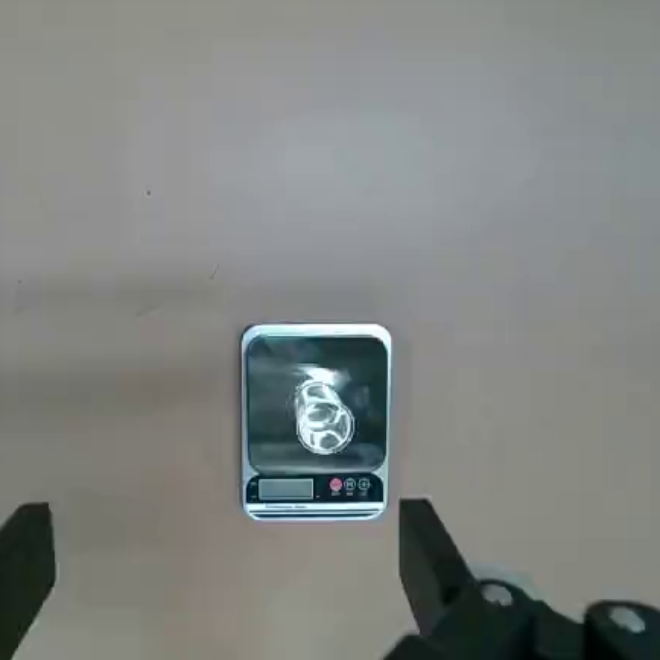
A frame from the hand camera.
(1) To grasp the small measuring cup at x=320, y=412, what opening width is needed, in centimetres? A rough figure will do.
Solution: 5 cm.
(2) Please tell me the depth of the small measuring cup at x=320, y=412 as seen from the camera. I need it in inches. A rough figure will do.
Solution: 22 in.
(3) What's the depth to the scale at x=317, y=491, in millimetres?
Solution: 591 mm.
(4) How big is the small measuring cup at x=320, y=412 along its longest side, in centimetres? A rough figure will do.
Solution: 8 cm.
